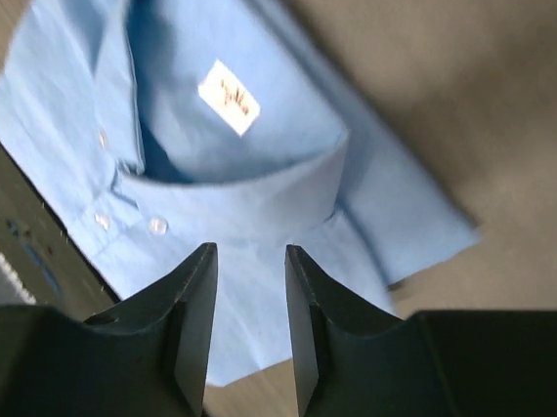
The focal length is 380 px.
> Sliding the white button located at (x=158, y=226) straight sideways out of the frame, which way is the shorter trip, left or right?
Left
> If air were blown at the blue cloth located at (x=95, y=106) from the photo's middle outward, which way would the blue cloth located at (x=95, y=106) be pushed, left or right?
Left
